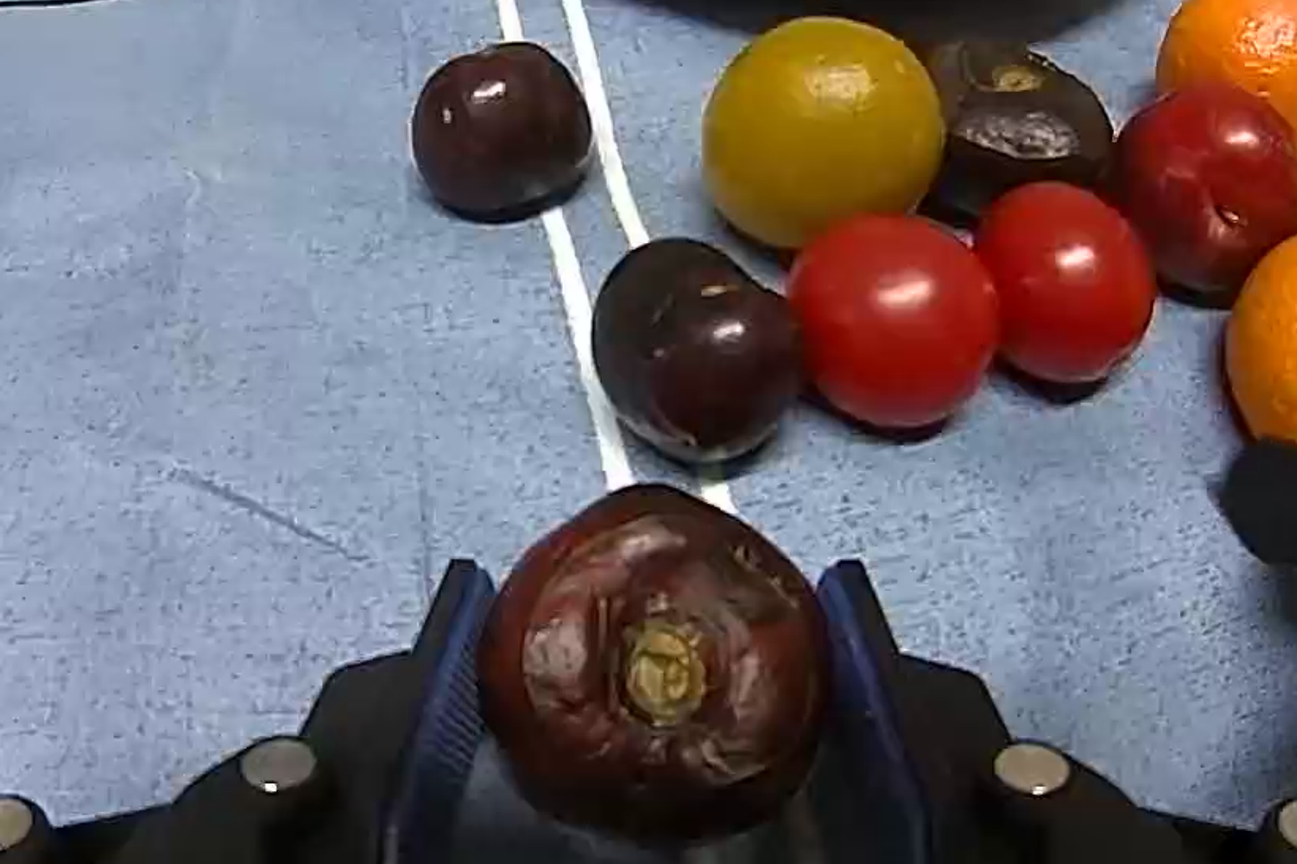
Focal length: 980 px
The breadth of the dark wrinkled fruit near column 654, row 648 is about 3.9 centimeters.
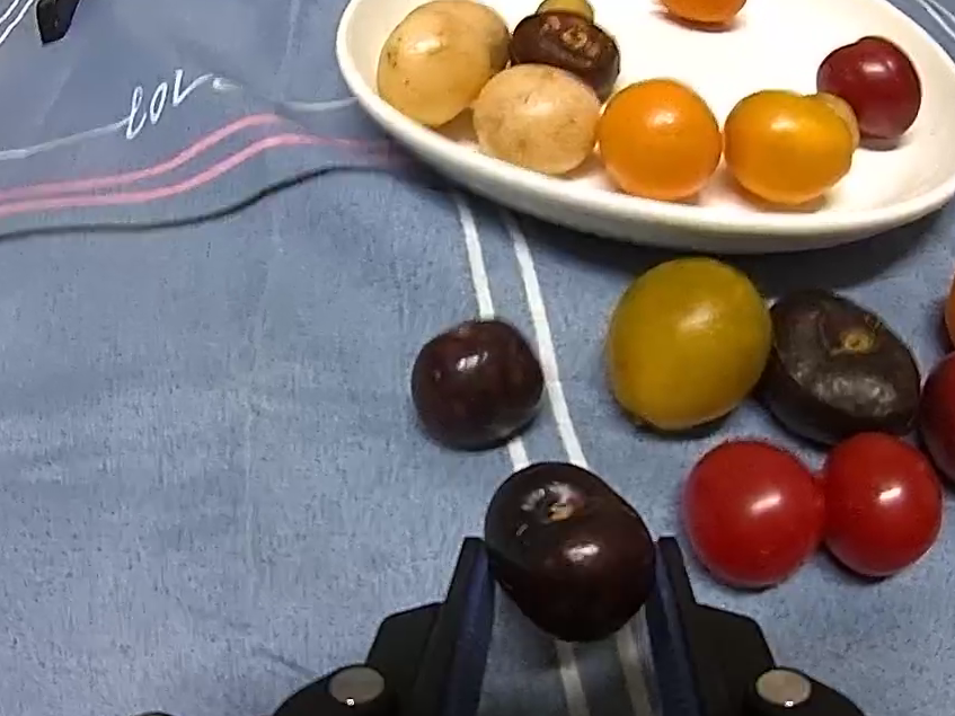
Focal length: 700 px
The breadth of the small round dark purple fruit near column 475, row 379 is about 3.0 centimeters.
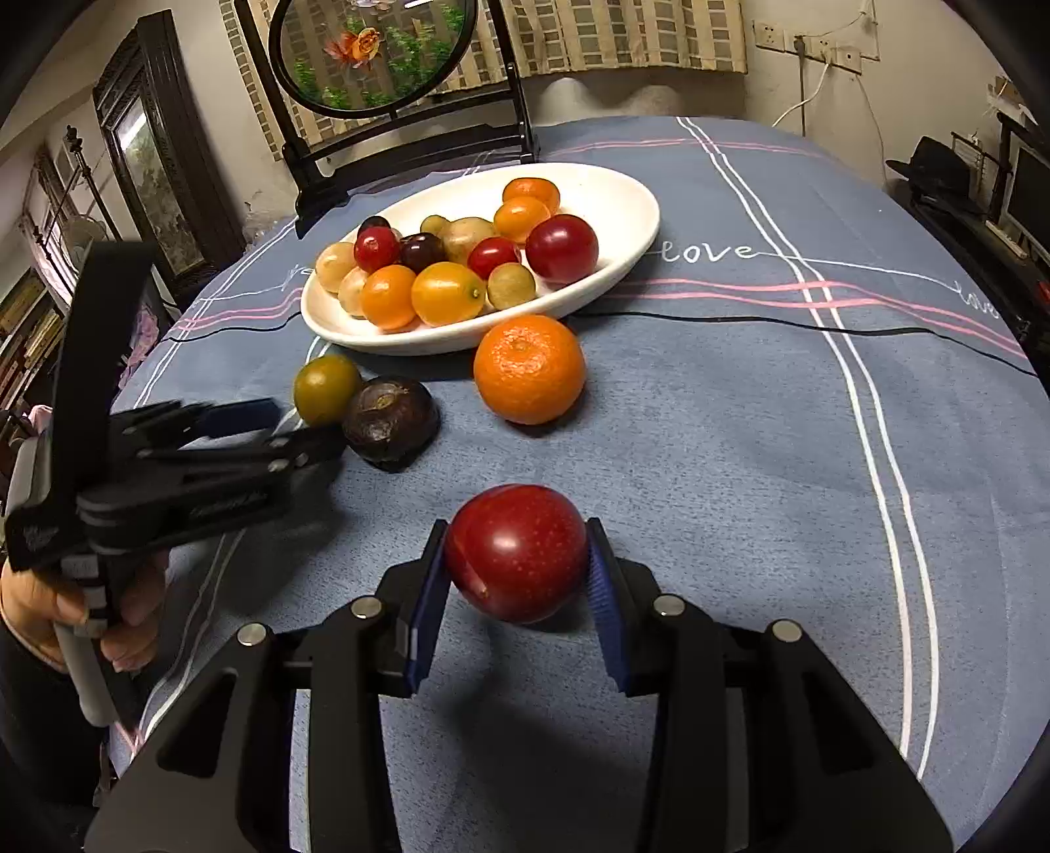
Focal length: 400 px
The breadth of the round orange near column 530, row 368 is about 4.4 centimeters.
